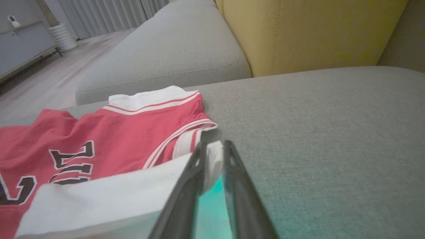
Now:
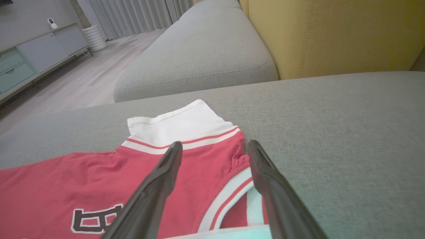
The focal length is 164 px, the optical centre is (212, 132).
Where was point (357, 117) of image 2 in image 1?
[324, 114]
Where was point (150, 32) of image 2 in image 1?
[125, 31]
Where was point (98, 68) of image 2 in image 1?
[67, 69]
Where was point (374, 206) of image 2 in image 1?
[343, 216]
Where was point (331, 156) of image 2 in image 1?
[297, 159]
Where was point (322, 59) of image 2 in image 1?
[292, 56]
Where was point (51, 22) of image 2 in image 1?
[12, 20]
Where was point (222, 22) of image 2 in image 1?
[195, 19]
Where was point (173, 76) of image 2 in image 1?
[140, 75]
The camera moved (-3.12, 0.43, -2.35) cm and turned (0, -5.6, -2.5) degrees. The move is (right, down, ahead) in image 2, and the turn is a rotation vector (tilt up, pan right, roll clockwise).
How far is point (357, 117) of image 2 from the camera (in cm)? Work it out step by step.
Same point in image 1: (324, 114)
Lens distortion: small
Without the rotation = (324, 114) rotated by (0, 5.6, 2.5) degrees = (350, 118)
Parallax in x = 350 − 357 = -7 px, too small to triangulate
Depth ≈ 20.4 cm
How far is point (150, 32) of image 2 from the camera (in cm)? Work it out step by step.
Same point in image 1: (125, 31)
Lens distortion: small
Without the rotation = (125, 31) rotated by (0, 5.6, 2.5) degrees = (149, 32)
Parallax in x = 149 − 150 = -1 px, too small to triangulate
Depth ≈ 311.0 cm
